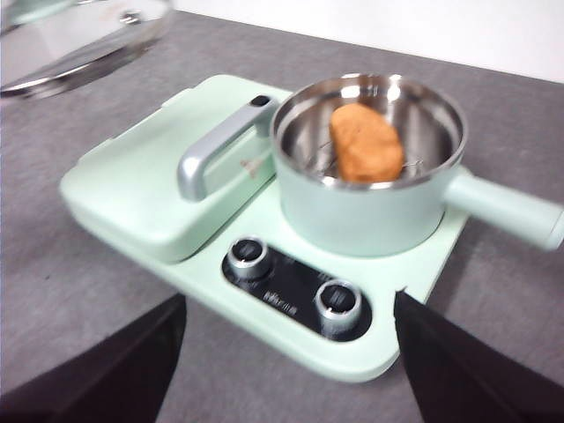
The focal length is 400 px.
Given that the knob at (248,255) won't move, must the pot at (347,218) go left or right to reach it?
Left.
Will moving the gripper forward by 300 mm undershoot the knob at (248,255) at the fingertips? Write 1 for yes and 0 for no.
0
